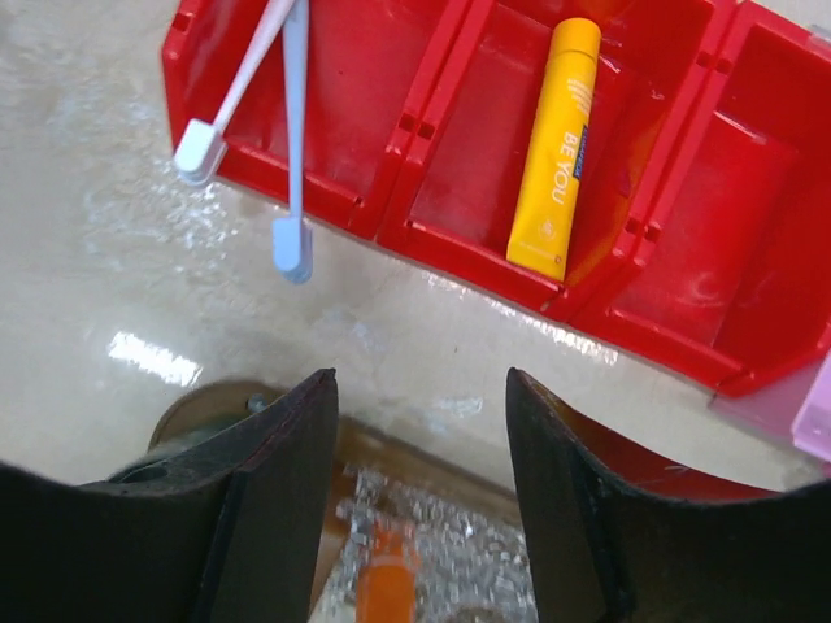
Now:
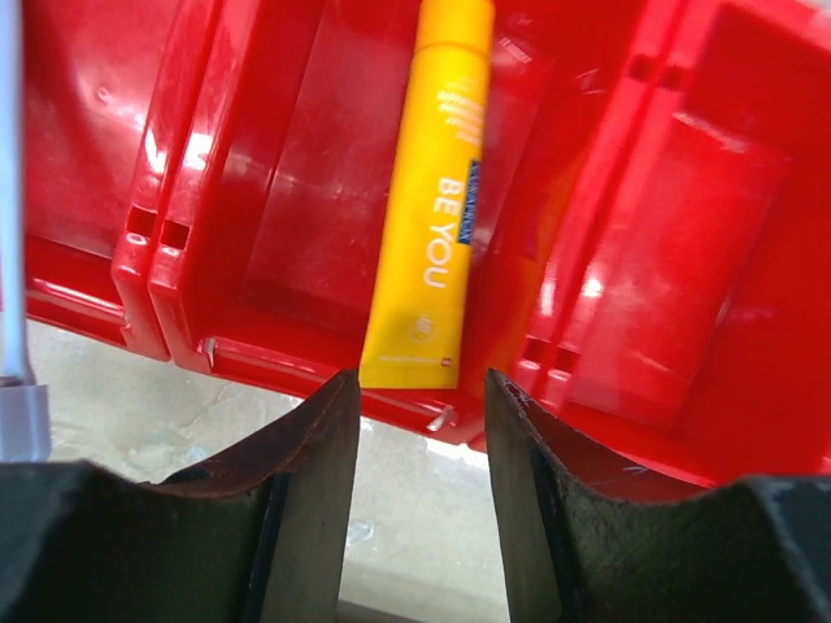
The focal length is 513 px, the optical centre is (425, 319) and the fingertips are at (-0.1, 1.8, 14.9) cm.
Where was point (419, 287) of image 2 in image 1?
[548, 199]
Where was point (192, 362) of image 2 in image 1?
[391, 239]
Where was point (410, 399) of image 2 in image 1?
[538, 276]
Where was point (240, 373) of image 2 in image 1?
[420, 250]
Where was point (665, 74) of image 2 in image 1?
[719, 63]
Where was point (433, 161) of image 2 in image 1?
[561, 121]
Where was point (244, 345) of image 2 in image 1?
[431, 227]
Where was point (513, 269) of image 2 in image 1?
[606, 202]
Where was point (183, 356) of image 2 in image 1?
[388, 231]
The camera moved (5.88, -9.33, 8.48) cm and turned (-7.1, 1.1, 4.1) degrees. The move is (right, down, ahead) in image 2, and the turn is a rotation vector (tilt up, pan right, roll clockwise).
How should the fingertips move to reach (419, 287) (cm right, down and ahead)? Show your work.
Same point in image 1: (548, 199)
Lens distortion: small
Without the rotation = (548, 199) rotated by (7.1, -1.1, -4.1) degrees = (531, 122)
Shift in y = 122 - 287 = -165 px
Pixels from centre = 122 - 319 = -197 px
Depth = (focal length * move down - pixels from centre * move ahead) / shift = (513 * (-9.33) - (-197) * 8.48) / (-165) = (-4786.29 - (-1670.56)) / (-165) = -3115.73 / (-165) = 18.9 cm
Right of the camera = (x - centre x) * depth / focal length = (419 - 425) * 18.9 / 513 = -0.2 cm
Down from the camera = (y - centre y) * depth / focal length = (287 - 319) * 18.9 / 513 = -1.2 cm
Offset = (right, down, depth) - fingertips = (-0.2, -1.2, 18.9) - (-0.1, 1.8, 14.9) = (-0.1, -3.0, 4.0) cm
Would closing now pinch that exact spot? no
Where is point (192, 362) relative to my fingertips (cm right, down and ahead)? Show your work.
Same point in image 1: (391, 239)
Lens distortion: small
Without the rotation = (391, 239) rotated by (7.1, -1.1, -4.1) degrees = (372, 175)
Shift in y = 175 - 362 = -187 px
Pixels from centre = 175 - 319 = -144 px
Depth = (focal length * move down - pixels from centre * move ahead) / shift = (513 * (-9.33) - (-144) * 8.48) / (-187) = (-4786.29 - (-1221.12)) / (-187) = -3565.17 / (-187) = 19.1 cm
Right of the camera = (x - centre x) * depth / focal length = (192 - 425) * 19.1 / 513 = -8.7 cm
Down from the camera = (y - centre y) * depth / focal length = (362 - 319) * 19.1 / 513 = 1.6 cm
Offset = (right, down, depth) - fingertips = (-8.7, 1.6, 19.1) - (-0.1, 1.8, 14.9) = (-8.6, -0.2, 4.2) cm
Would closing now pinch that exact spot? no
